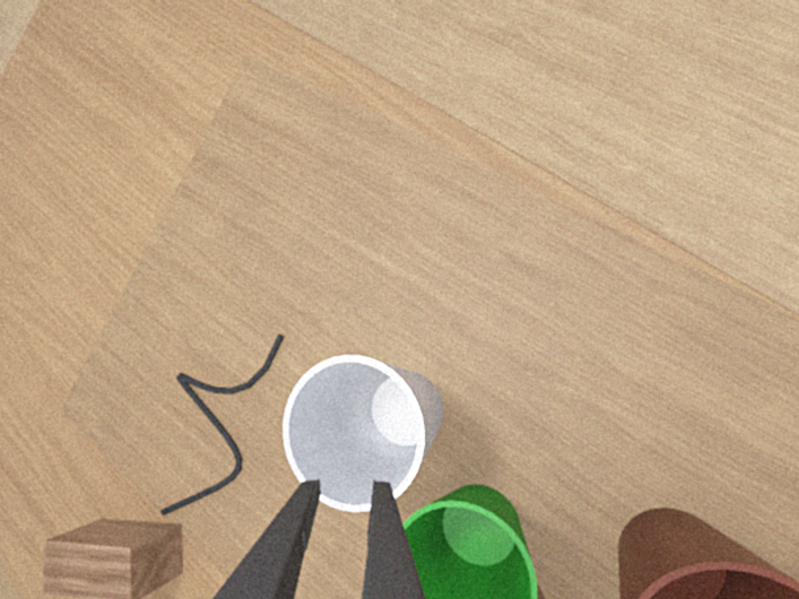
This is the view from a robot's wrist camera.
fingertip move to the cup at pixel (706,594) (centimeters; count right and up and forward as positive): [20.1, -14.1, 7.5]
gripper proximity winner the cup at pixel (360,428) vs the cup at pixel (473,562): cup at pixel (360,428)
end effector approach offset of the block at pixel (113,560) (centimeters): 13.0
point (624,597) offset above or below gripper aim (wrist camera) (centimeters; use signs: + is up): -8.9
